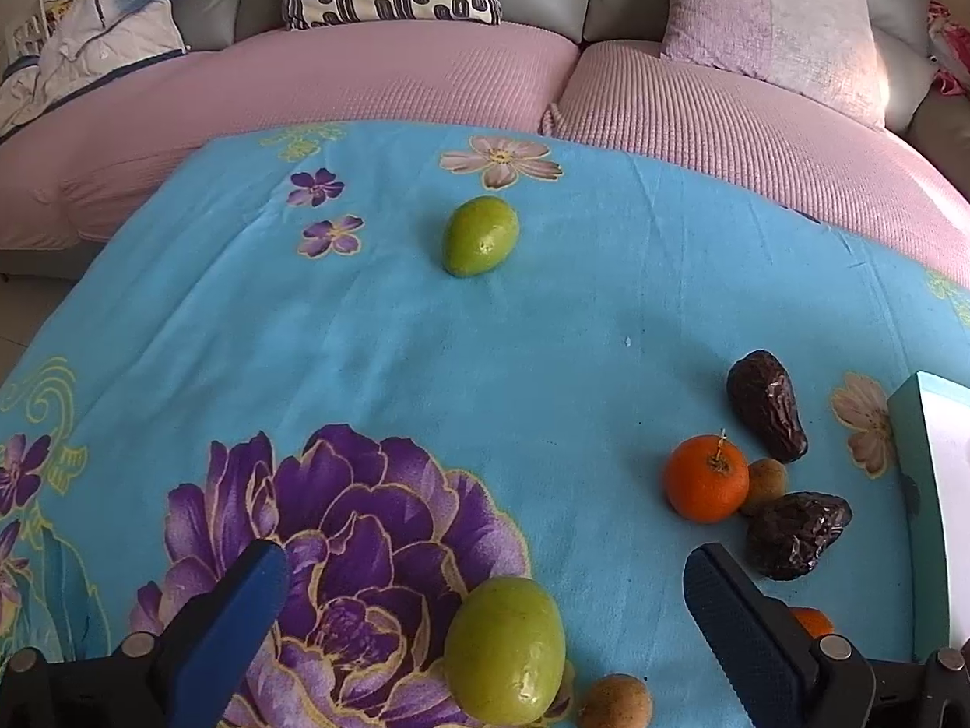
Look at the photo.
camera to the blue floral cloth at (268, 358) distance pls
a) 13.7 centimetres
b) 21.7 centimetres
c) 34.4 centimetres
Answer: b
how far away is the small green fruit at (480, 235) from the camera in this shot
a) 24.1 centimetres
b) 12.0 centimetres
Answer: a
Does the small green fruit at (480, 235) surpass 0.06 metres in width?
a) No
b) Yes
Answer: a
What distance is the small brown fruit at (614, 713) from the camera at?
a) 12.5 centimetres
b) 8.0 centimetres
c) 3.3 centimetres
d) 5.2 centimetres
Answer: a
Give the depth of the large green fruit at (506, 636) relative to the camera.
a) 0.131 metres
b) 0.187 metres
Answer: a
